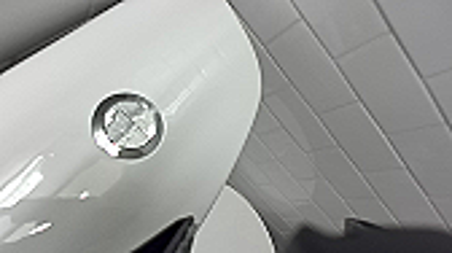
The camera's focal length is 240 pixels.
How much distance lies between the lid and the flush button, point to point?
57.5 cm.

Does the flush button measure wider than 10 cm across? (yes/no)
No.

